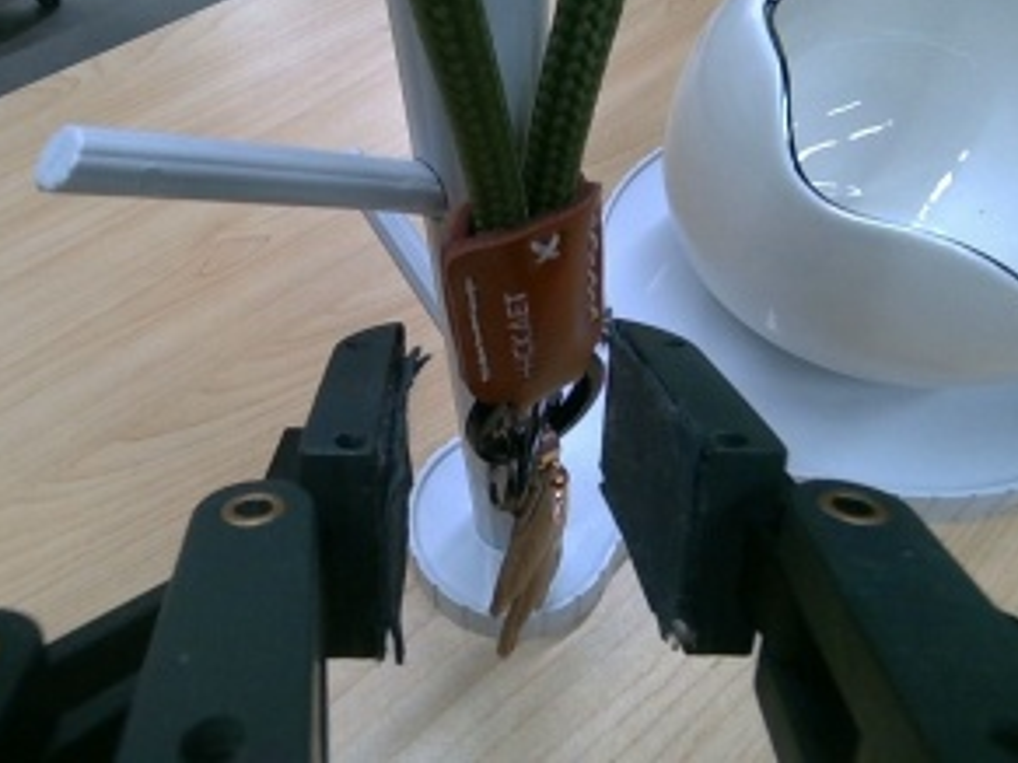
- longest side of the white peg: 1.6 inches.
